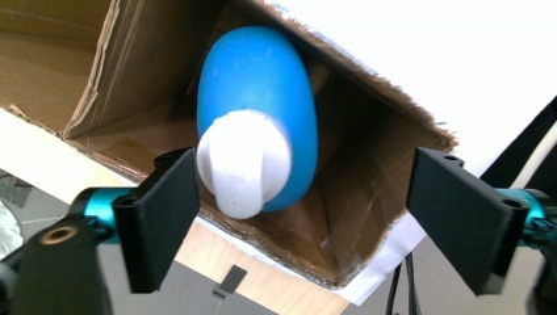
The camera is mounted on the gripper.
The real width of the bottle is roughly two inches.
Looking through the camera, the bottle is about four inches away.
